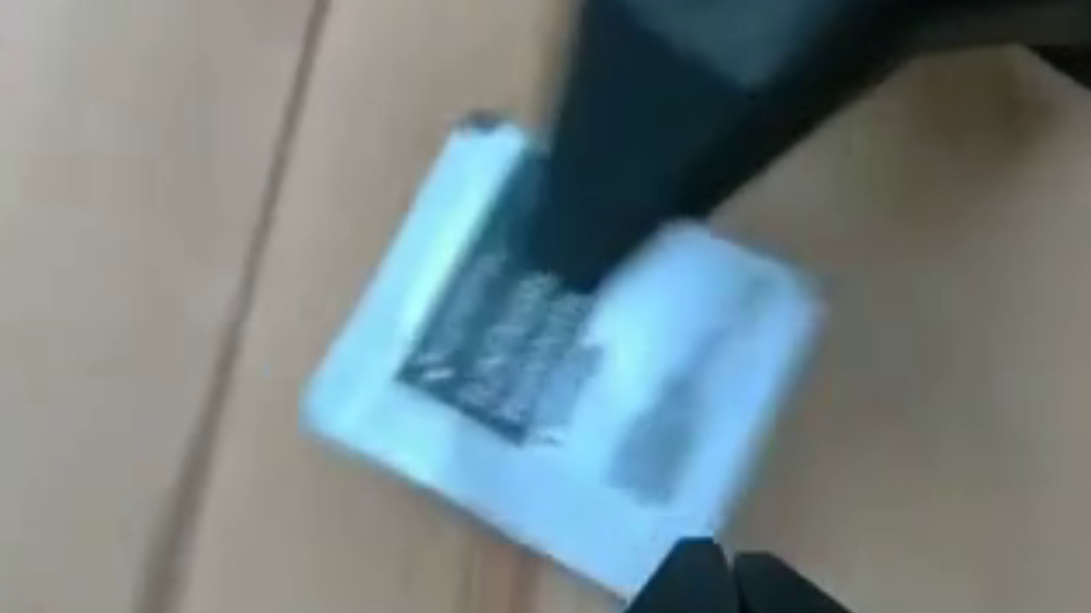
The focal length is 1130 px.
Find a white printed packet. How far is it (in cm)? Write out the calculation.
Pixel: (566, 406)
Opposite edges: (383, 264), (752, 455)
Size in pixels = √((752 − 383)² + (455 − 264)²) = 416 px
Physical size ≈ 5.7 cm
Distance from the camera = focal length × physical size ÷ size in pixels = 1130 × 5.7 ÷ 416 = 15.5 cm
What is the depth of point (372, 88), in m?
0.176
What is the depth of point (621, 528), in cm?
14.6
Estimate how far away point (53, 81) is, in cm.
16.1
